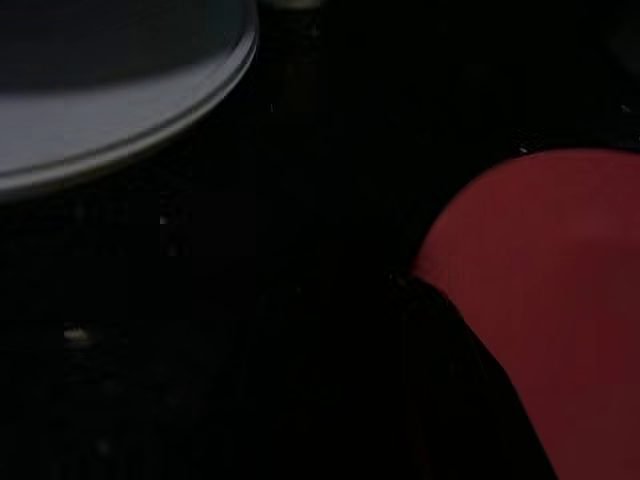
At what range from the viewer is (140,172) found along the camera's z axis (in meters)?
0.156

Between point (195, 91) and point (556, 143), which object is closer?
point (195, 91)

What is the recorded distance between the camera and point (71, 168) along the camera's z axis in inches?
5.27

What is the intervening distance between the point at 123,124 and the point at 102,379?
8.6cm

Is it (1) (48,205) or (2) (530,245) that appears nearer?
(1) (48,205)

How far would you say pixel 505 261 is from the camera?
0.174m

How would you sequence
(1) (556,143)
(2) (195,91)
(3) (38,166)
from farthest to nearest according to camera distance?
(1) (556,143)
(2) (195,91)
(3) (38,166)

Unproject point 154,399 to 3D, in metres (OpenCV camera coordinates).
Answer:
(-0.048, 0.046, 0.114)

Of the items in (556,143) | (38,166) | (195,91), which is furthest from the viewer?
(556,143)

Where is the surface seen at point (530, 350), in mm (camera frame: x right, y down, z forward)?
(80, 45, 158)

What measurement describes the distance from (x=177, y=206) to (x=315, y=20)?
155 mm

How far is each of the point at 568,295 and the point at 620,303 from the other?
0.025 meters

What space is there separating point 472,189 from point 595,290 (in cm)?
7.0

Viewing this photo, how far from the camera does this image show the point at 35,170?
12.9cm

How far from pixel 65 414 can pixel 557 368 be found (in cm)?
16.8

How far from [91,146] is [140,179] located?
22 mm

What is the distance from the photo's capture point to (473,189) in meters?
0.178

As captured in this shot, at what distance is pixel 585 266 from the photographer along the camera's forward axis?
0.182 meters

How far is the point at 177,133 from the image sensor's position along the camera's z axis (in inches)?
6.25

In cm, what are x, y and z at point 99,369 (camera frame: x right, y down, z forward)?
(-6.7, 4.0, 12.1)

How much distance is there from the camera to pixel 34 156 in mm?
129

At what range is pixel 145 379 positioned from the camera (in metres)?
0.119

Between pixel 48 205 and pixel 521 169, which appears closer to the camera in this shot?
pixel 48 205
